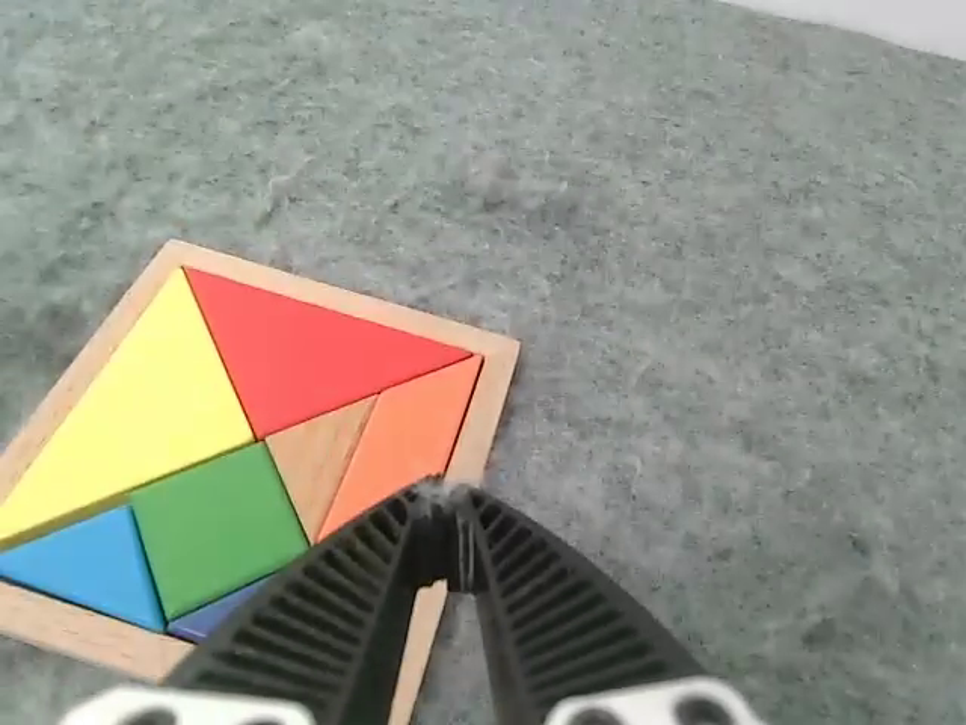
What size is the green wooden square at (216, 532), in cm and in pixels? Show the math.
Actual span ≈ 3.7 cm
Edges: (190, 468), (239, 587)
Span in the image = √((239 − 190)² + (587 − 468)²) = 129 px
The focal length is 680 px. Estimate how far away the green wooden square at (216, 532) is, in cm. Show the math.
Depth = focal length × actual span ÷ span in the image = 680 × 3.7 ÷ 129 = 19.5 cm
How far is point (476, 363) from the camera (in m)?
0.22
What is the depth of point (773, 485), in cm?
21.4
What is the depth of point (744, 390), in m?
0.23
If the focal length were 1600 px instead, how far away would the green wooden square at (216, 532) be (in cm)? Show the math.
Depth = focal length × actual span ÷ span in the image = 1600 × 3.7 ÷ 129 = 45.9 cm
